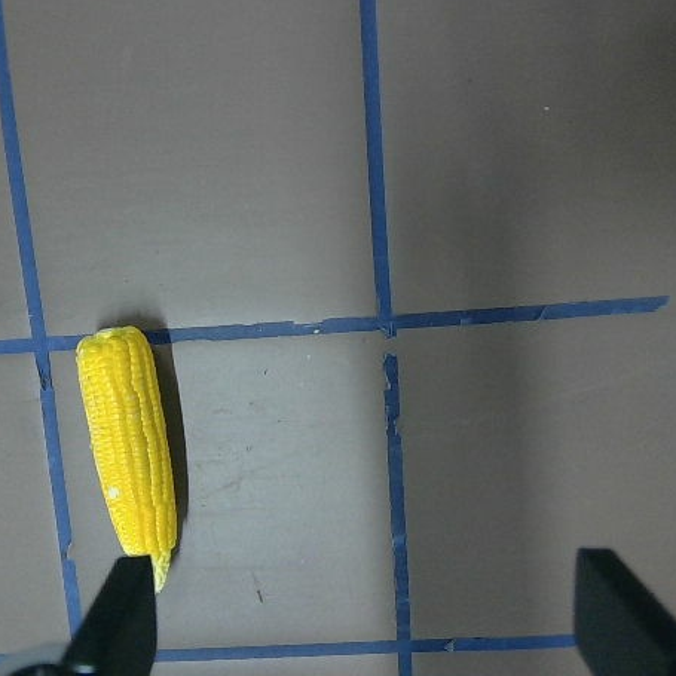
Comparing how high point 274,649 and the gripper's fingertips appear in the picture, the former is lower.
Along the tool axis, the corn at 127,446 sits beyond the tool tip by 28.4cm.
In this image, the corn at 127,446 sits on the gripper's left.
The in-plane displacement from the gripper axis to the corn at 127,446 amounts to 13.1cm to the left and 5.6cm down.
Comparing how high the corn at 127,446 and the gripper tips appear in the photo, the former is higher.
